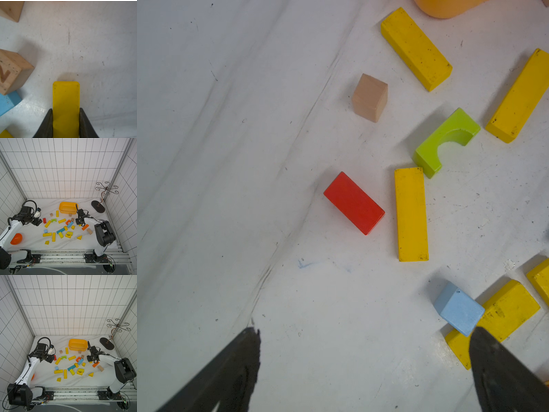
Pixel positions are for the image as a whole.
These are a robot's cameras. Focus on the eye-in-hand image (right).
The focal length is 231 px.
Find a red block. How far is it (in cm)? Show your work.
Position in the image: (354, 203)
Opposite edges: (332, 182), (375, 224)
Size in pixels = √((375 - 332)² + (224 - 182)²) = 60 px
Actual size ≈ 5.8 cm
Distance from the camera = focal length · actual size / size in pixels = 231 · 5.8 / 60 = 22.3 cm
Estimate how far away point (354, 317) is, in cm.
24.8
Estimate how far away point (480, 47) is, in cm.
26.2
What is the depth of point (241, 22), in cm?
28.9
